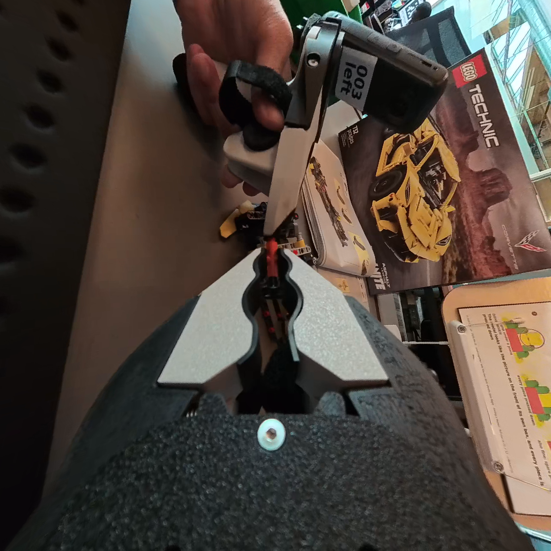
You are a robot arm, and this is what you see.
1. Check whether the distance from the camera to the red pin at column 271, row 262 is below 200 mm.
yes
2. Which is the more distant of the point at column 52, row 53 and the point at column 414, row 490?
the point at column 52, row 53
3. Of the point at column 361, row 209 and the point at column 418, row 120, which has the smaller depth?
the point at column 418, row 120
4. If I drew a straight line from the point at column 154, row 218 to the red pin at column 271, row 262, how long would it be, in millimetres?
roughly 88 mm
